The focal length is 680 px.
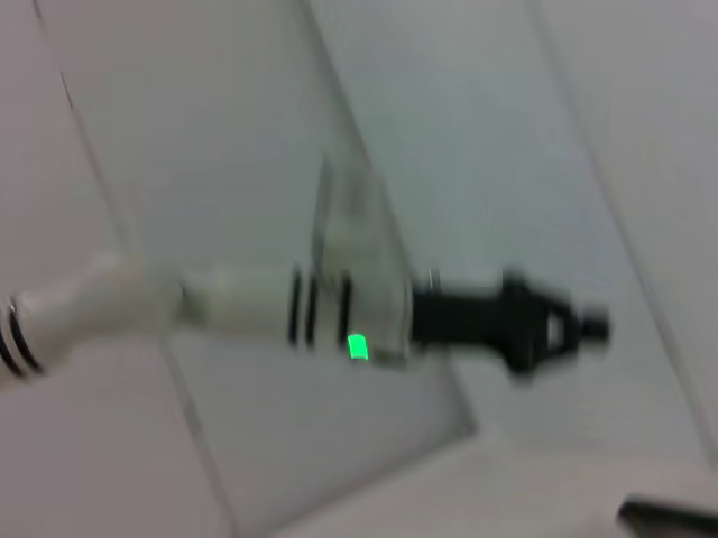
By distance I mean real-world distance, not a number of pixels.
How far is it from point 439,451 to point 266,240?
387mm

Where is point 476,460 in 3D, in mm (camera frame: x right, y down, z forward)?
(130, 225, 808)

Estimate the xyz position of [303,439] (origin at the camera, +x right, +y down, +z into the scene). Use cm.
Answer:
(-9.0, 24.1, 96.6)

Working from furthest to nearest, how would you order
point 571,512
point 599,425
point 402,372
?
point 402,372
point 599,425
point 571,512

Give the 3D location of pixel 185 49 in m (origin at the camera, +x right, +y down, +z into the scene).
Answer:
(-0.257, -0.313, 0.970)

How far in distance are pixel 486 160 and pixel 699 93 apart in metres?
0.297

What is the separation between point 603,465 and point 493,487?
111mm

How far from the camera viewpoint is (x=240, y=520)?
0.927 meters

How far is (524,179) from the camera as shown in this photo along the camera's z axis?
2.548ft

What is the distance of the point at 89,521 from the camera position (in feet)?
2.839

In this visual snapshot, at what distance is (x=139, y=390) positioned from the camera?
903 millimetres

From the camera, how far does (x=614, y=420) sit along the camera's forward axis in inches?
30.12

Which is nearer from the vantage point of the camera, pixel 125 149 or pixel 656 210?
pixel 656 210

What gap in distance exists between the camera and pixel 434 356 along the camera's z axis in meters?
1.055

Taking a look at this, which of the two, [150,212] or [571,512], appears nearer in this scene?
[571,512]

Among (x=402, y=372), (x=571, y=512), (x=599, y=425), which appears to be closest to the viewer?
(x=571, y=512)

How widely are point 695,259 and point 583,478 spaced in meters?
0.226

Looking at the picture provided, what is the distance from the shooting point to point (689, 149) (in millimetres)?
581

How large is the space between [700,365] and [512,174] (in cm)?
29.1

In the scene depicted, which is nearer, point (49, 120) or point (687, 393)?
point (687, 393)

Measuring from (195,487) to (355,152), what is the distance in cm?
53.4

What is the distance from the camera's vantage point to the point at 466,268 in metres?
0.940

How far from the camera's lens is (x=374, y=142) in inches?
41.96
